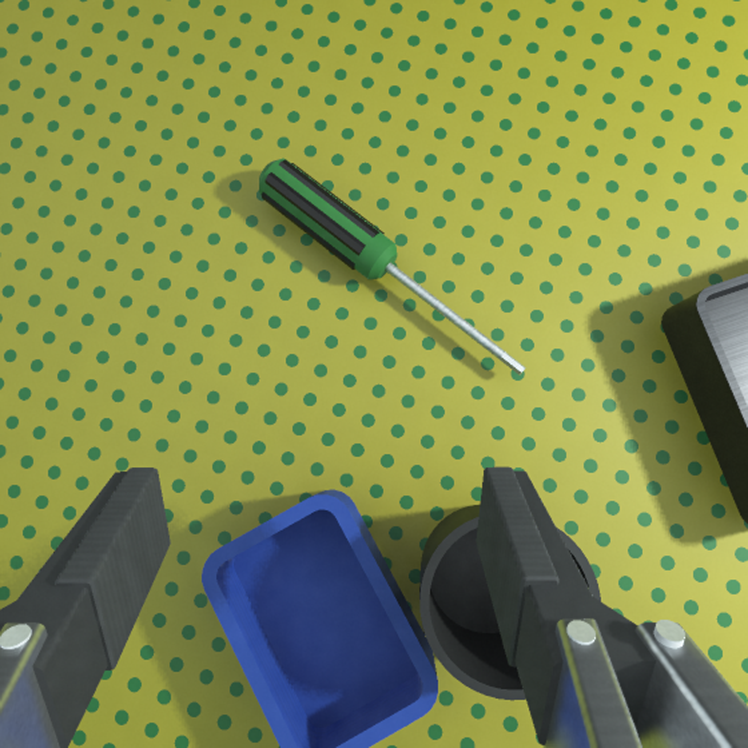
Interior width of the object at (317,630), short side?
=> ~47 millimetres.
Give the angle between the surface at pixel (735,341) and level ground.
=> ~0°.
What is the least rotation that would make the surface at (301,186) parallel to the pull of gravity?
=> ~82°.
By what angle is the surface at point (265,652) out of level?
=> ~90°.
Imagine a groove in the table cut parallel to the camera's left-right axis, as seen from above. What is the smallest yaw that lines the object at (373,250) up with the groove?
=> ~39°.
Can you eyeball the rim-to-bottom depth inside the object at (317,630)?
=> ~21 millimetres.
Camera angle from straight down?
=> ~8°.
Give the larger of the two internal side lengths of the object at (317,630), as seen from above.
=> ~71 millimetres.
